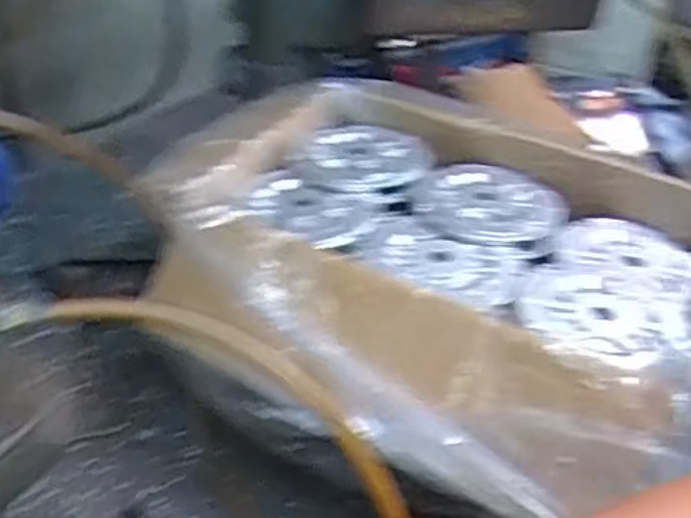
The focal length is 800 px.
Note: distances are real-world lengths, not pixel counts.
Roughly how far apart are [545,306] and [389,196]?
7.76 inches

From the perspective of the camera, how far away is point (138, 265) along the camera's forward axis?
995mm

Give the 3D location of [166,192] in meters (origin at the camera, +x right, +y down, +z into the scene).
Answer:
(-0.151, -0.057, 0.687)

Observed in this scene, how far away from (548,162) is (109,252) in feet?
1.76

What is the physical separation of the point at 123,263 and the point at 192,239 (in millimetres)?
360

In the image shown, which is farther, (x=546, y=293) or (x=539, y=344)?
(x=546, y=293)

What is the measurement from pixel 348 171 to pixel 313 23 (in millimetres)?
229

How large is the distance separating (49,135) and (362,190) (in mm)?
279

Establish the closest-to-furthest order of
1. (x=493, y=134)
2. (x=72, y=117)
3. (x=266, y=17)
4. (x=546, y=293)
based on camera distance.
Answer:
1. (x=546, y=293)
2. (x=493, y=134)
3. (x=266, y=17)
4. (x=72, y=117)

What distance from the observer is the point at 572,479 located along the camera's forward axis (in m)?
0.54

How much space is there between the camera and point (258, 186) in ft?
2.50

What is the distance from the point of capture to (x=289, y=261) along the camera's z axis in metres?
0.65

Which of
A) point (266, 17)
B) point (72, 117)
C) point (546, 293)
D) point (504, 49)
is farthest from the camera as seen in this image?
point (72, 117)

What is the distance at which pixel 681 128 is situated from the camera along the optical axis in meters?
1.17

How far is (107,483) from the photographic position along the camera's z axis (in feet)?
2.38

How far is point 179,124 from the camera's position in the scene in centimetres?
108.8

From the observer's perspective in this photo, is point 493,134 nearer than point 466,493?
No

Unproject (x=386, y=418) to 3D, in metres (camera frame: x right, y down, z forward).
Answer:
(0.030, 0.118, 0.589)

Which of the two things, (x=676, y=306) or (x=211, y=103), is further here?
(x=211, y=103)

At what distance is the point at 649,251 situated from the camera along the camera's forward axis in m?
0.71

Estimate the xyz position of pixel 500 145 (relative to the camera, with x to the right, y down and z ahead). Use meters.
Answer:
(0.156, -0.114, 0.808)

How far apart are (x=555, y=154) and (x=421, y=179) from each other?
0.446 ft

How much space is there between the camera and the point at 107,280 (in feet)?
3.20
